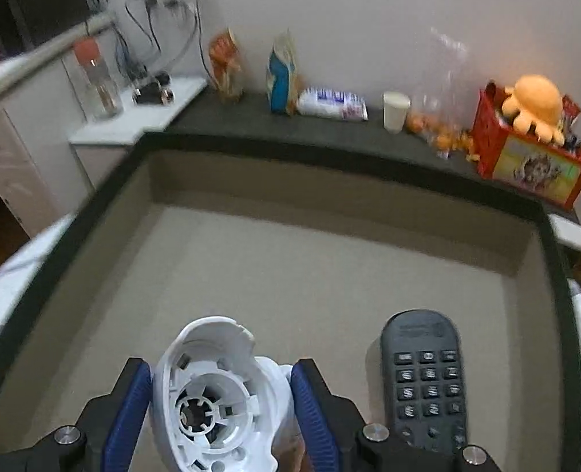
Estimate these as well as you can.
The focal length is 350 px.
Checking the shallow box located at (317,174) against the dark remote control located at (426,383), the one with less depth is the dark remote control.
Along the camera's viewing axis, pixel (13,167) is 762 millimeters out.
Measured from the camera, pixel (426,147) is 867 millimeters away.
